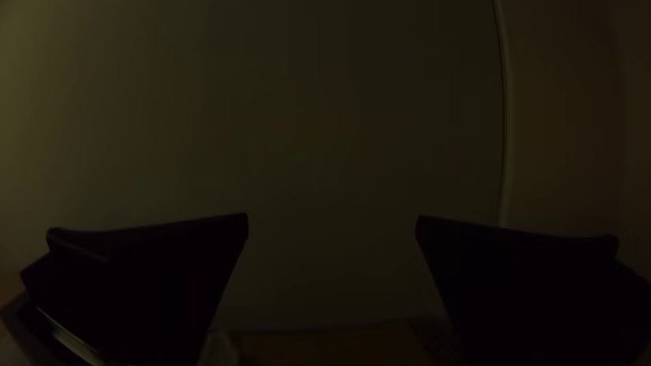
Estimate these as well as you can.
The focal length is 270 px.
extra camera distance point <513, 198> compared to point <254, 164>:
4 inches
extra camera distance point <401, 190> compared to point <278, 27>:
3 inches
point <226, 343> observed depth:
17 inches
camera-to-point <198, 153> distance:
18 inches
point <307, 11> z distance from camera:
17 inches
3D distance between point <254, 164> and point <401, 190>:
11 inches
